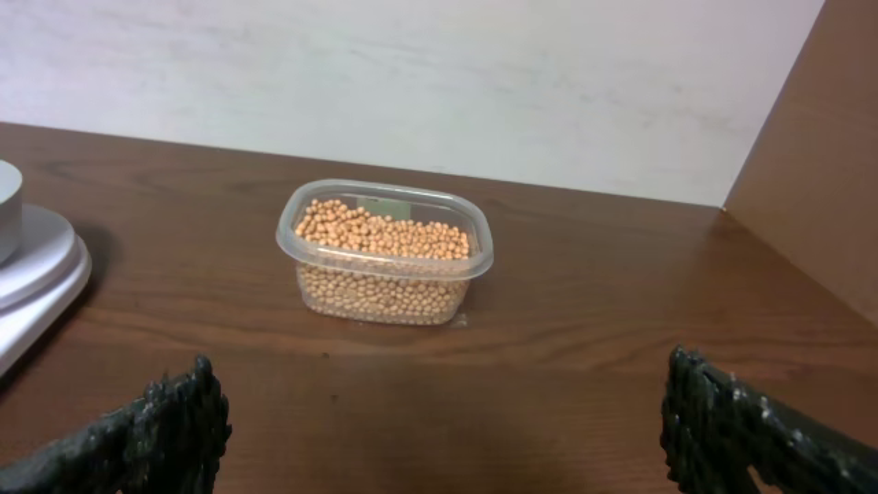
1. Which way, and how far, should the hand shift sideways to be centered on the white scale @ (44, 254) in cm?
Left 26.6 centimeters
2. Along the approach axis only, how far from the fingertips to the white scale in cm?
About 19.6 centimeters
